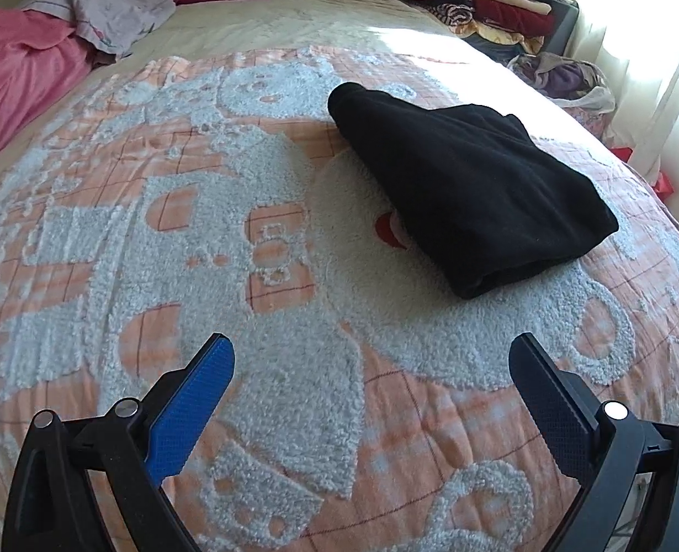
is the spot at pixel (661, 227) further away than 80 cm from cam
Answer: no
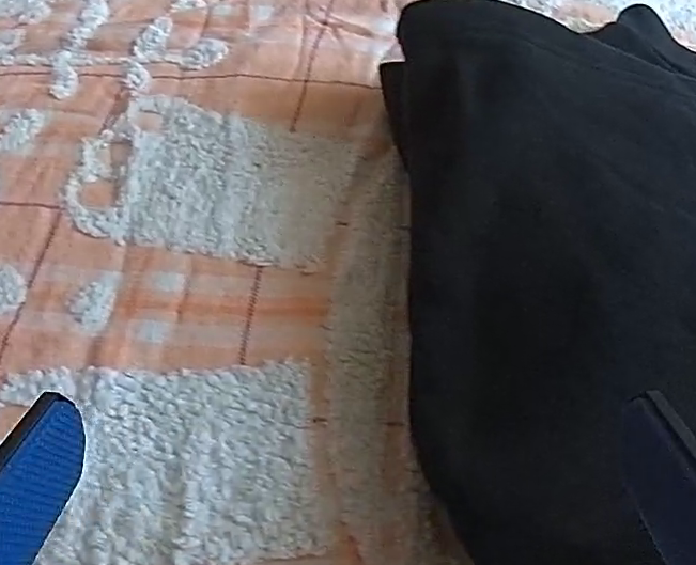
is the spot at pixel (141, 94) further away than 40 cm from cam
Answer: no
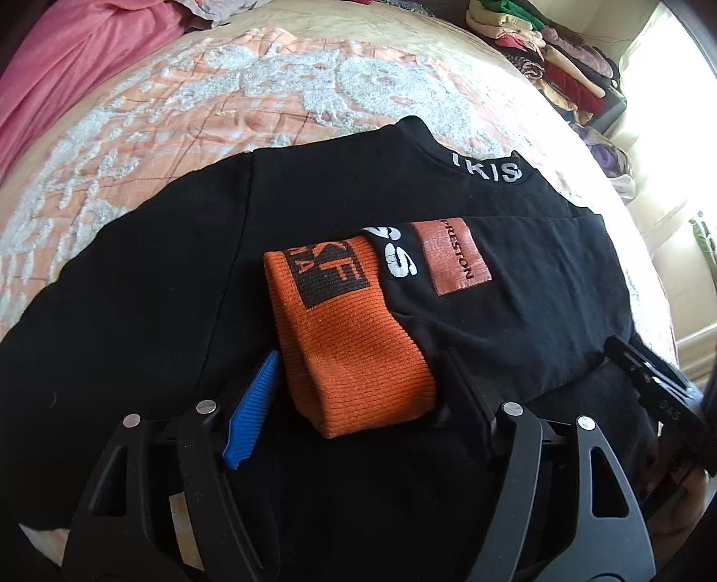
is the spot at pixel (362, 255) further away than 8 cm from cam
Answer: yes
